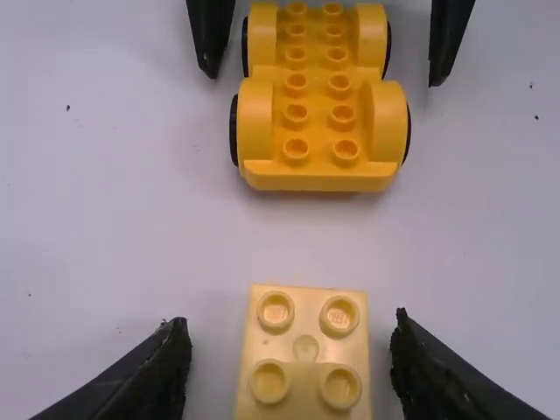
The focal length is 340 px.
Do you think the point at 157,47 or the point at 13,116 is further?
the point at 157,47

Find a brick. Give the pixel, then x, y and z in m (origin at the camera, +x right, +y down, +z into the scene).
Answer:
(306, 349), at (0.005, 0.033, 0.083)

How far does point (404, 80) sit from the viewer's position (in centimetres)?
16.2

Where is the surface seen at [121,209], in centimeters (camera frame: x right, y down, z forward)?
(-6.1, -0.1, 12.5)

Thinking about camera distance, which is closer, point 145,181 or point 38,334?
point 38,334

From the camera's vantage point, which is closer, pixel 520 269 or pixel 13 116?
pixel 520 269

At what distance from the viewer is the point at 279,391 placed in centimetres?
7.8

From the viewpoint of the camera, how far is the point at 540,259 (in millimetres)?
118

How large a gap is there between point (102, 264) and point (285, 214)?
0.065 meters

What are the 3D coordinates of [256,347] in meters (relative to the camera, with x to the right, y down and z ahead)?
(-0.008, 0.033, 0.083)

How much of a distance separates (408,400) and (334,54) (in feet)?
0.405

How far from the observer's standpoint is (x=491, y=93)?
0.158 m

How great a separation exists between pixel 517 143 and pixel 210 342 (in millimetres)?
145

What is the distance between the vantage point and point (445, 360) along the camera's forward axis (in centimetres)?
6.8

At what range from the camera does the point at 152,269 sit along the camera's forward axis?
0.375 ft

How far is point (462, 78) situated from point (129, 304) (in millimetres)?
173

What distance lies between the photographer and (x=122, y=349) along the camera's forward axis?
0.335 feet

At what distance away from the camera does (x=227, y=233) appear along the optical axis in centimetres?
12.1
